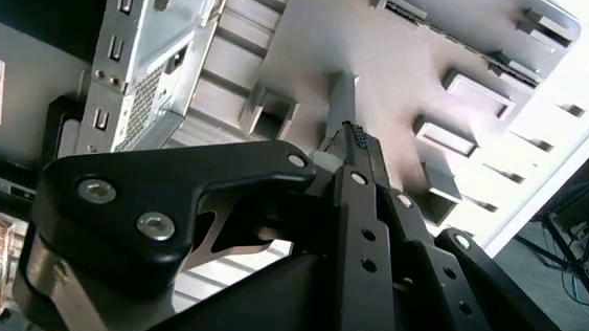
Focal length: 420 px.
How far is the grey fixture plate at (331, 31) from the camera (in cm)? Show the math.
Real size: about 21.4 cm
Edges: (287, 6), (524, 103)
Apparent size = sqrt((524 - 287)^2 + (103 - 6)^2) = 256 px
Distance = focal length * real size / apparent size = 420 * 21.4 / 256 = 35.1 cm
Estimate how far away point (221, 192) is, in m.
0.10
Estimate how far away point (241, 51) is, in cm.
34.7
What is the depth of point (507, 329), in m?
0.10
